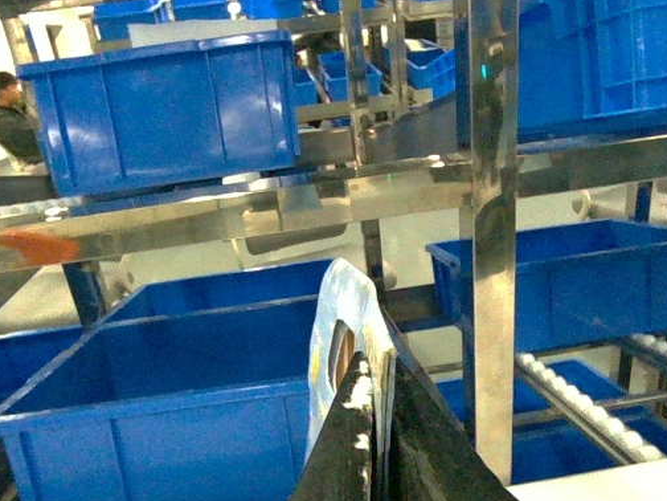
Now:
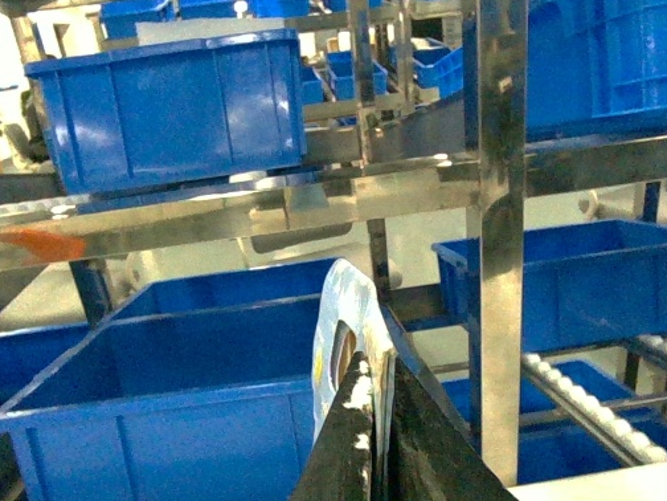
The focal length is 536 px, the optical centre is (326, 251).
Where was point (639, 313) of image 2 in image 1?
[632, 312]
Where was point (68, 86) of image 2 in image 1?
[60, 88]
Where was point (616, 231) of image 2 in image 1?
[608, 231]
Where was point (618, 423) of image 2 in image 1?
[611, 422]
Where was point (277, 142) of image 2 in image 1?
[270, 143]
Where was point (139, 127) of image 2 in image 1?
[132, 129]
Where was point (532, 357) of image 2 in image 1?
[526, 357]
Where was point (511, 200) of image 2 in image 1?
[503, 201]
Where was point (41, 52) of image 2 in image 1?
[34, 53]
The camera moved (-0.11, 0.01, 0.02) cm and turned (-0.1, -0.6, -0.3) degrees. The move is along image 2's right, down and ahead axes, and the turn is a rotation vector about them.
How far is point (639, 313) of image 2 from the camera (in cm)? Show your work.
In image 1: (632, 312)
Lens distortion: small
Corrected for the turn = (632, 312) rotated by (0.1, 0.6, 0.3) degrees = (639, 313)
Shift in x = 639 - 639 = 0 px, too small to triangulate
Depth ~ 97.4 cm
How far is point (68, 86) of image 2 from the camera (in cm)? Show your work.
In image 1: (60, 88)
Lens distortion: small
Corrected for the turn = (60, 88) rotated by (0.1, 0.6, 0.3) degrees = (68, 86)
Shift in x = 68 - 68 = 0 px, too small to triangulate
Depth ~ 66.5 cm
